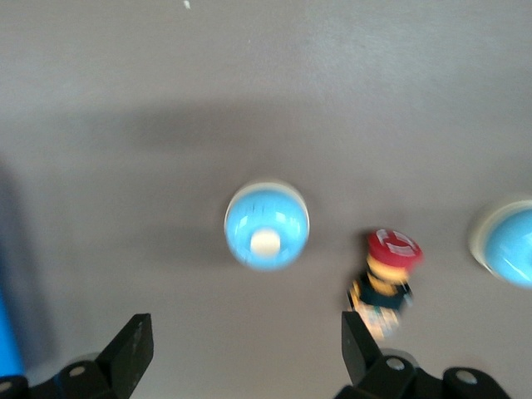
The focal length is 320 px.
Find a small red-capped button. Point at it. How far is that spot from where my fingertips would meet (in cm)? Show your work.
Where the fingertips would meet: at (246, 317), depth ≈ 16.4 cm
Small red-capped button: at (392, 248), depth ≈ 22.8 cm
Forward = object depth − fingertip depth = 22.8 − 16.4 = 6.4 cm
Right of the fingertips ≈ 10.0 cm
Down from the fingertips ≈ -2.6 cm
Distance = √(forward² + right² + down²) = √(6.4² + 10.0² + (-2.6)²) = 12.2 cm
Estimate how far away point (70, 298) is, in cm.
28.5
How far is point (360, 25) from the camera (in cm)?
20.7
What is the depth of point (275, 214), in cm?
21.4
